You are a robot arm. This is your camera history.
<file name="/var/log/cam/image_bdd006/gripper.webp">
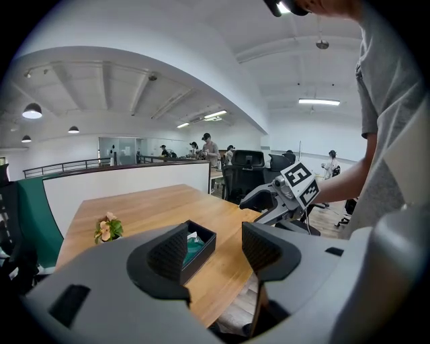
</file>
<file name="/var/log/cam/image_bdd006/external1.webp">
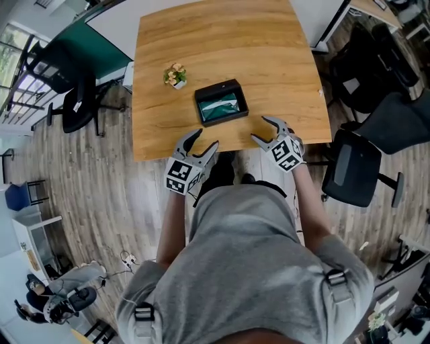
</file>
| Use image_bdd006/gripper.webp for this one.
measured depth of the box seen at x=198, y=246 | 27 cm |
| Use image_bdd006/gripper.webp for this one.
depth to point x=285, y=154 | 256 cm |
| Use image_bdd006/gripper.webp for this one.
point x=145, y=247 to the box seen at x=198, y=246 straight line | 28 cm |
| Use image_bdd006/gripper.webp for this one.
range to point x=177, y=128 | 580 cm |
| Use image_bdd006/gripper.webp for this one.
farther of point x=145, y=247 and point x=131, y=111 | point x=131, y=111 |
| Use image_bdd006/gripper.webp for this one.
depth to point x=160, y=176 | 96 cm |
